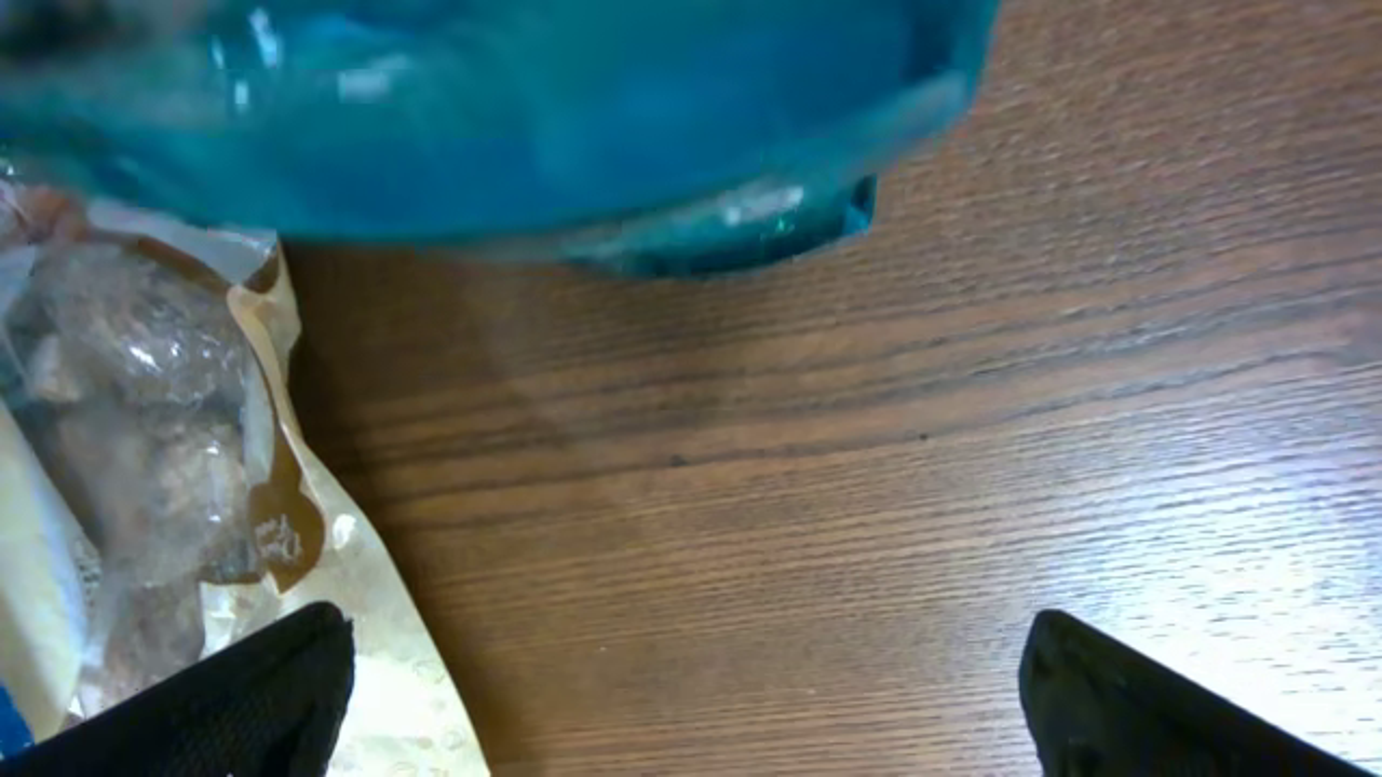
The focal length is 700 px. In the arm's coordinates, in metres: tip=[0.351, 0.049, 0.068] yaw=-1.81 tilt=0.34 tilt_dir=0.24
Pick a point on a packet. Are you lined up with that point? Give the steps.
Packet: at (184, 527)
Where the gripper would land: (736, 492)
Gap right in the picture ≈ -0.133 m
Gap up in the picture ≈ -0.011 m
Picture right, in the arm's axes = (cos(yaw), sin(yaw)) = (cos(-1.81), sin(-1.81)) = (-0.237, -0.972)
Picture up, in the arm's axes = (-sin(yaw), cos(yaw)) = (0.972, -0.237)
Move = gap right × picture right + gap up × picture up = -0.133 × (-0.237, -0.972) + (-0.011) × (0.972, -0.237) = (0.021, 0.132) m
Target = tip + move = (0.351, 0.049) + (0.021, 0.132) = (0.372, 0.181) m
Length of the move = √(0.021² + 0.132²) = 0.134 m
Lined up (within 0.02 m)? 0.134 ≥ 0.02, so no
